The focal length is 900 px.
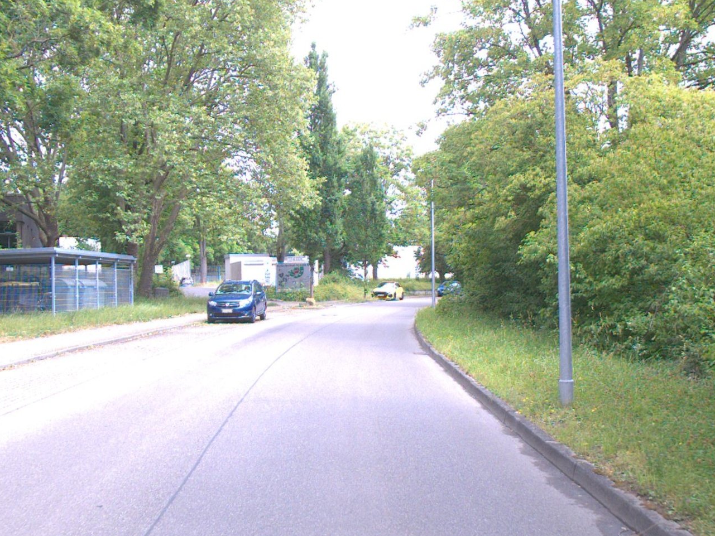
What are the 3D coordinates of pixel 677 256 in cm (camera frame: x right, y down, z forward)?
(486, -16, 1381)

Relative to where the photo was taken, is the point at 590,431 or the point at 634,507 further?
the point at 590,431

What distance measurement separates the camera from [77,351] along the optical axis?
19561 mm

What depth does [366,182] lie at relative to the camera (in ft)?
218

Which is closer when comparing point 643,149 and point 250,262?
point 643,149

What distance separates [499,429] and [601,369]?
277 centimetres

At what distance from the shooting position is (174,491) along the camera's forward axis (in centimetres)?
668

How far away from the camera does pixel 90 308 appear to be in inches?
1260

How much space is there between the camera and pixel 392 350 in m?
21.3

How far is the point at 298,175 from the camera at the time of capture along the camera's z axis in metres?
43.0

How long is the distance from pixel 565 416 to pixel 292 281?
5615cm

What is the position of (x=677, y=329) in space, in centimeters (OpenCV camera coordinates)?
(488, 89, 1385)

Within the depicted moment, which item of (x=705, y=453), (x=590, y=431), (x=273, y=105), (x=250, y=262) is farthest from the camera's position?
(x=250, y=262)

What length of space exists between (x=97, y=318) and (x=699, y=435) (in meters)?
25.2

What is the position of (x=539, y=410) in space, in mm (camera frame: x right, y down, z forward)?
(1985, 1485, 9880)

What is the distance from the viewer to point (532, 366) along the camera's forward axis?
13.1 meters

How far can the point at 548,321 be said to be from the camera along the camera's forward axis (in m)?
21.1

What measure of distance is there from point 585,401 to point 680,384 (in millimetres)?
1412

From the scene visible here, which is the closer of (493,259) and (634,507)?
(634,507)

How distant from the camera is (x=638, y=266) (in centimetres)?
1437

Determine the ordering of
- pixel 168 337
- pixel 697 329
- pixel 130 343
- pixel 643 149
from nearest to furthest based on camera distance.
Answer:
pixel 697 329 → pixel 643 149 → pixel 130 343 → pixel 168 337

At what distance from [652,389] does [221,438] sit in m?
4.99

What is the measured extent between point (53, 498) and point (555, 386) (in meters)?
6.81
